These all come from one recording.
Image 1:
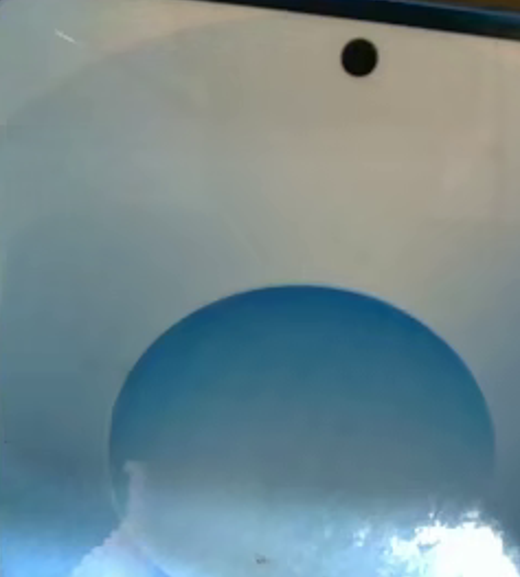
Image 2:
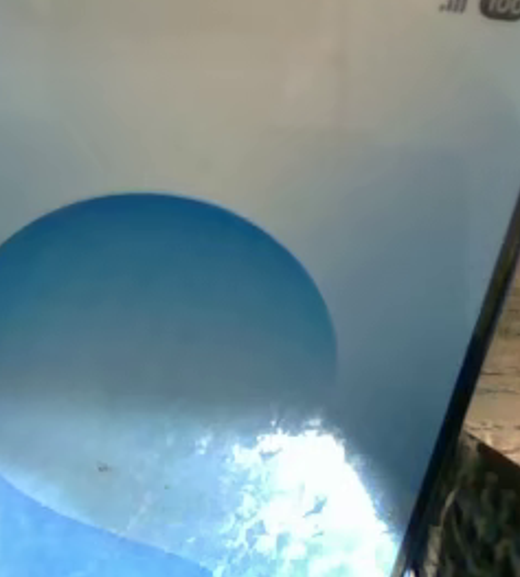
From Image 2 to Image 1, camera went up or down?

up

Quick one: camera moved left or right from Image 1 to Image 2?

right

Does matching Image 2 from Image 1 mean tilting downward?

yes

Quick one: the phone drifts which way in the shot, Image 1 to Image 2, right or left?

left

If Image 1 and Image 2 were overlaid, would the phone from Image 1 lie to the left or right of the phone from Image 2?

right

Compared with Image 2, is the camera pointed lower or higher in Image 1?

higher

